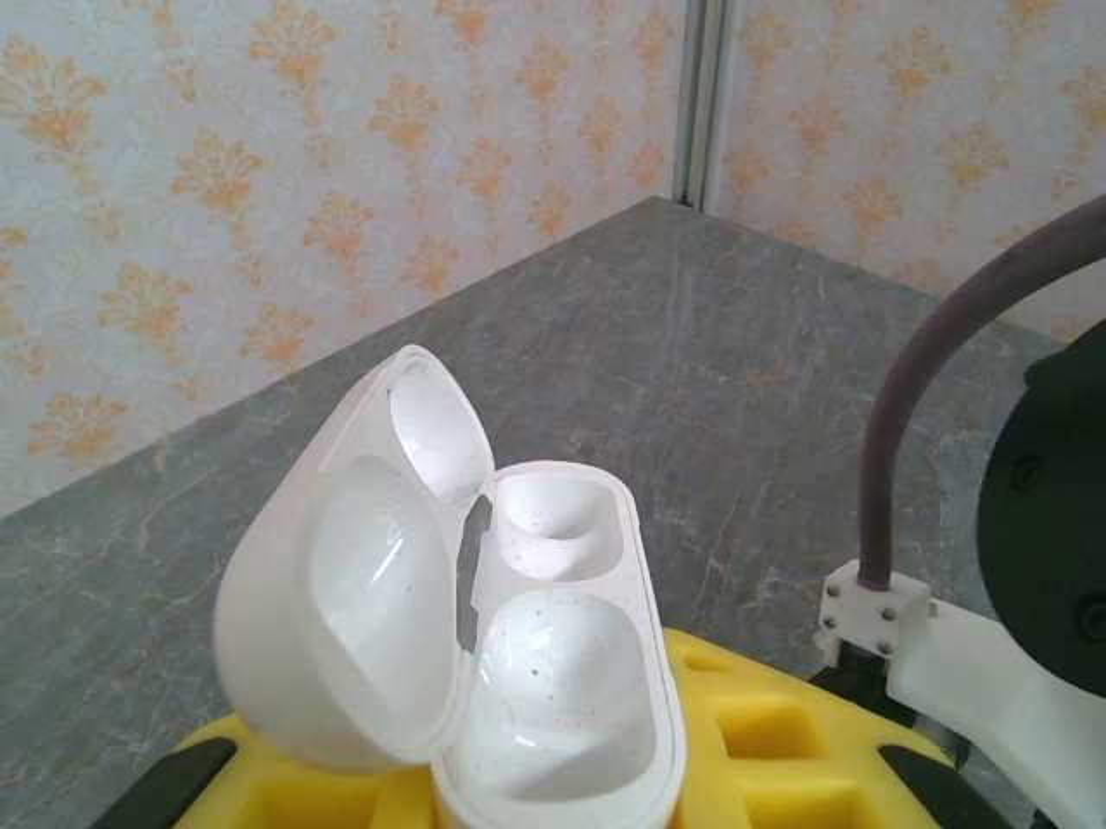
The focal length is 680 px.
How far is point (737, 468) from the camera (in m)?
0.44
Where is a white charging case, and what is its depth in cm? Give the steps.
Pixel: (393, 634)
Opposite edges: (273, 495), (683, 771)
Span in pixels = √((683 - 273)² + (771 - 495)²) = 494 px
Actual span ≈ 4.5 cm
Depth = focal length × actual span / span in pixels = 680 × 4.5 / 494 = 6.2 cm
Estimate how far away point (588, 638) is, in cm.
7.4
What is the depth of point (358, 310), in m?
0.55
